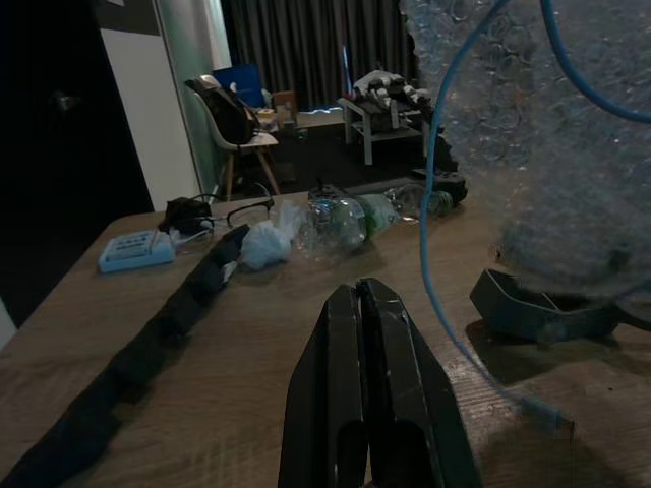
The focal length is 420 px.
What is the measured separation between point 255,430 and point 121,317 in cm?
20.7

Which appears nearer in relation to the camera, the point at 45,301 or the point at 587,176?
the point at 587,176

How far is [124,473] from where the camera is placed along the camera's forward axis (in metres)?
0.237

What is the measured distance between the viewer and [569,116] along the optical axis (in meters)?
0.186

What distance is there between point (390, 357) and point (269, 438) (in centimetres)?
20.7

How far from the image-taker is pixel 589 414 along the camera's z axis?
243 mm

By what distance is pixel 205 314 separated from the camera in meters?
0.378

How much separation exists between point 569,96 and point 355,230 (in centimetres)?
27.6

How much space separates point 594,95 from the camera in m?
0.174

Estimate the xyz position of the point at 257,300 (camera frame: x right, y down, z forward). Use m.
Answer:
(-0.067, 0.057, 0.393)

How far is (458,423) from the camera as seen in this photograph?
0.066 meters

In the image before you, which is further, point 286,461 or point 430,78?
point 430,78

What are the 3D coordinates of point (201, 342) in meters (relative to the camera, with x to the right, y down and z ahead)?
(-0.105, 0.084, 0.342)

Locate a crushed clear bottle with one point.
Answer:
(351,220)

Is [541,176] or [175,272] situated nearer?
[541,176]

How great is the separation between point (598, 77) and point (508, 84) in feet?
0.117

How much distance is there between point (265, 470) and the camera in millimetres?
231

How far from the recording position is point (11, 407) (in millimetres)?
298
